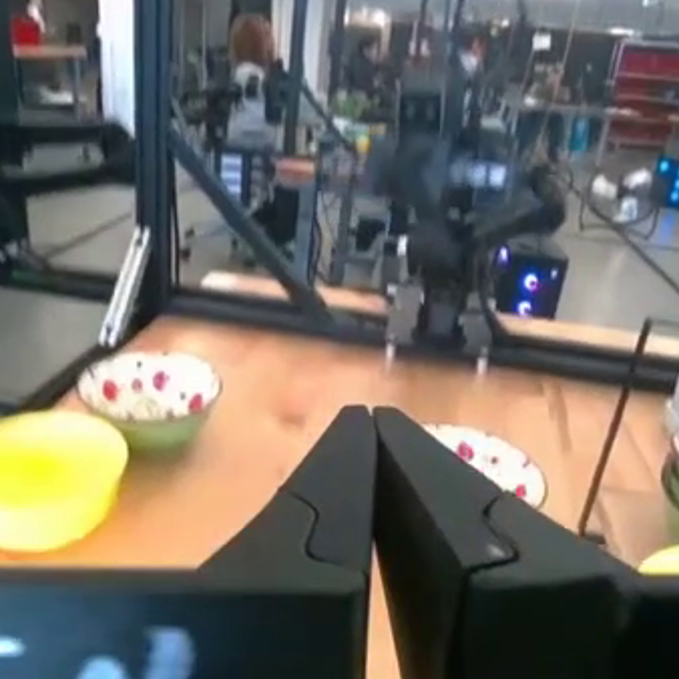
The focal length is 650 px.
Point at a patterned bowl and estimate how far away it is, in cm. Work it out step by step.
Position in the image: (153, 392)
Edge pixels: (83, 401), (215, 401)
Span in the image = 215 − 83 = 132 px
True span ≈ 11.2 cm
Distance = focal length × true span ÷ span in the image = 650 × 11.2 ÷ 132 = 55.2 cm
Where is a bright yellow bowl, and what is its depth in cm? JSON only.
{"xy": [37, 465], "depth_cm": 49.8}
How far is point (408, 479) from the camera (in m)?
0.078
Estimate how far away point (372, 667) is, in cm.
36.0
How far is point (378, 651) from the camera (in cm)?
37.1
